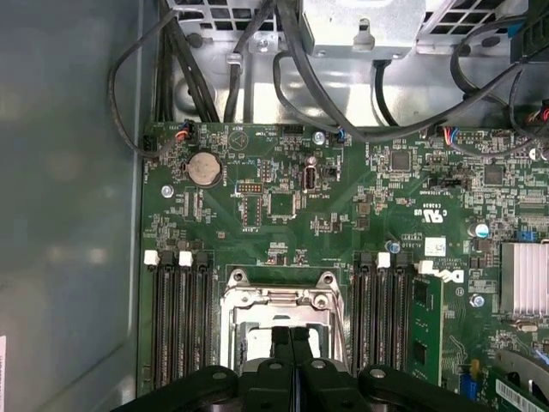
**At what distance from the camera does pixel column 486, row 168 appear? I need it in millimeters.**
211 mm.

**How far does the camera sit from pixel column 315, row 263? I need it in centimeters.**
21.2 cm.

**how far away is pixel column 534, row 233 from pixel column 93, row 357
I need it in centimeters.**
26.2 cm.

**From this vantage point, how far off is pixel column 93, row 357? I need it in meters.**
0.168 m.

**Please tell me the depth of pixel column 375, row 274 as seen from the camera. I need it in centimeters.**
20.6 cm.

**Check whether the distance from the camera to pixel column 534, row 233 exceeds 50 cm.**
No.

